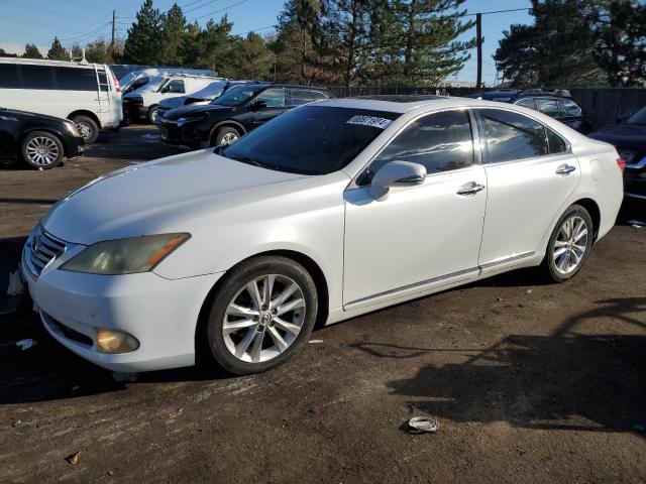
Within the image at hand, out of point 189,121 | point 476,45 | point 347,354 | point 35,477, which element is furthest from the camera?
point 476,45

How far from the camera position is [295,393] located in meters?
3.17

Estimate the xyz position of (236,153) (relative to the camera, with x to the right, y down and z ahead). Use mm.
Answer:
(-662, -678, 4328)

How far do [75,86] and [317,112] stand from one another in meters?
11.9

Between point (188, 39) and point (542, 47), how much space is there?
29.7m

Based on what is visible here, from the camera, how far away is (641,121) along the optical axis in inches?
348

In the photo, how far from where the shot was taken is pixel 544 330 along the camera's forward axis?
4094 mm

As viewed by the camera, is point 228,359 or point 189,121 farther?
point 189,121

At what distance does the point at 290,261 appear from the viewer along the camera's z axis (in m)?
3.29

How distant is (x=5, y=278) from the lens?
15.4 ft

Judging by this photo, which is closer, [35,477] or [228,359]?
[35,477]

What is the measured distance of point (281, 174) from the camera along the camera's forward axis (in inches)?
144

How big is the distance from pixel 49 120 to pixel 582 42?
1234 inches

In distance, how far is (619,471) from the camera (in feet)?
8.64

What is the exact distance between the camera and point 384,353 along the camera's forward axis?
3656mm

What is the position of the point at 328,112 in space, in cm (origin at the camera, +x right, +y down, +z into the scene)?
(4, -102, 443)

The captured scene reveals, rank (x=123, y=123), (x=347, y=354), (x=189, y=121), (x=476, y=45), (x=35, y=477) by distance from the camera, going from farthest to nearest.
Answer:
(x=476, y=45), (x=123, y=123), (x=189, y=121), (x=347, y=354), (x=35, y=477)

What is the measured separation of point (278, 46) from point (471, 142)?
52346mm

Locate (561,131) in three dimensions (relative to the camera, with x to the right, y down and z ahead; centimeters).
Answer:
(206, -96, 488)

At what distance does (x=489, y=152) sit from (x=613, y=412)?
79.5 inches

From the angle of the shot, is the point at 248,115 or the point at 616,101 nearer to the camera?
the point at 248,115

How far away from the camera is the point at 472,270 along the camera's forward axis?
4.26 metres

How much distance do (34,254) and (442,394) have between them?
8.17 ft
